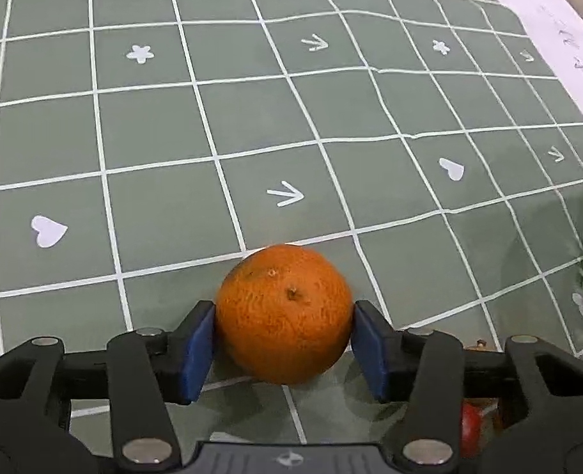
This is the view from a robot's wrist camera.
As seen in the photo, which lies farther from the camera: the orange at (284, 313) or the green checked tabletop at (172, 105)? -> green checked tabletop
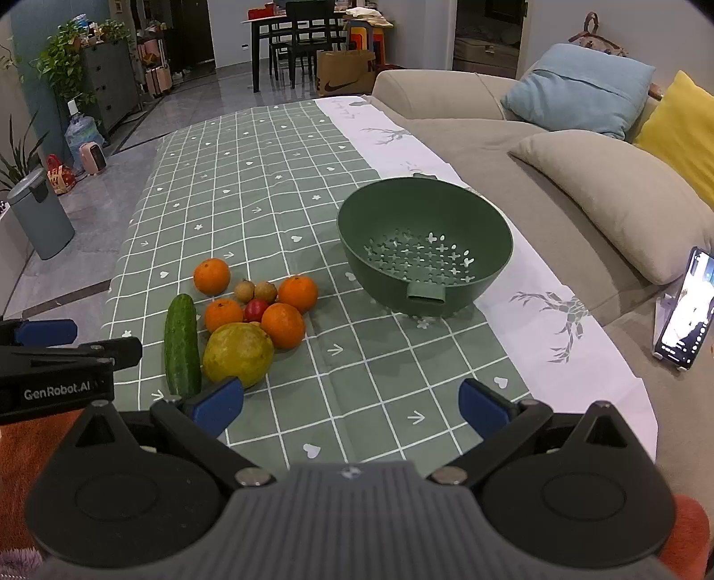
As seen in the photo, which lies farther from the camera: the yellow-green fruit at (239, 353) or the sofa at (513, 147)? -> sofa
